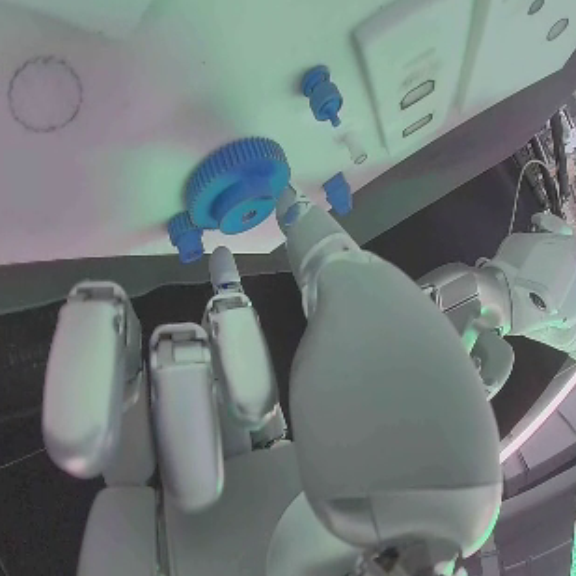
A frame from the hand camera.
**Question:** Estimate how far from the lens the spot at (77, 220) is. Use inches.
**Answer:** About 3.8 inches

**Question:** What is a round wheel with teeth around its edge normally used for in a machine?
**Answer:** Transmitting rotation

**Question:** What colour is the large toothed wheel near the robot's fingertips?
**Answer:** Blue

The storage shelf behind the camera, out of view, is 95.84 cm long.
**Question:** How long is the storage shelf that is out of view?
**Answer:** 95.84 cm

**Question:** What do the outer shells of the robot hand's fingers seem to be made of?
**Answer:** They seem to be made of smooth, hard plastic.

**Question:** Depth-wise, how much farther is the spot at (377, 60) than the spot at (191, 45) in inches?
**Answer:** About 1.1 inches

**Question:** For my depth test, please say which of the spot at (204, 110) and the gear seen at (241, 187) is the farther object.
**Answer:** The gear seen at (241, 187)

